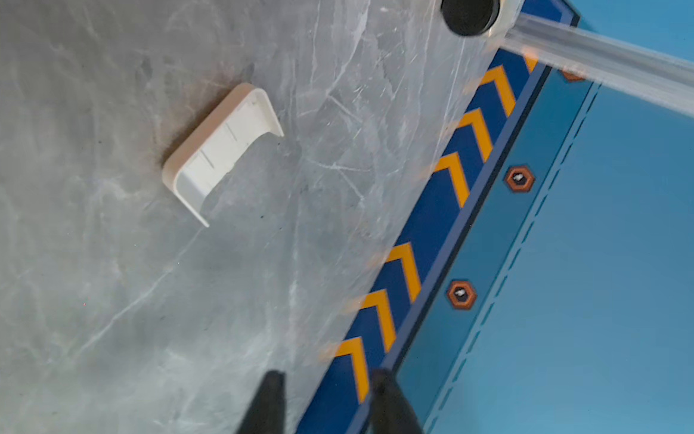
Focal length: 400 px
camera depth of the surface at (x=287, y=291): 33.0 cm
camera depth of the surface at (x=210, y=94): 15.9 cm
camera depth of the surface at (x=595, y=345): 59.5 cm
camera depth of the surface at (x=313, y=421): 8.2 cm
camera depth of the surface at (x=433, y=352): 65.4 cm
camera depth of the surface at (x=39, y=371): 15.6 cm
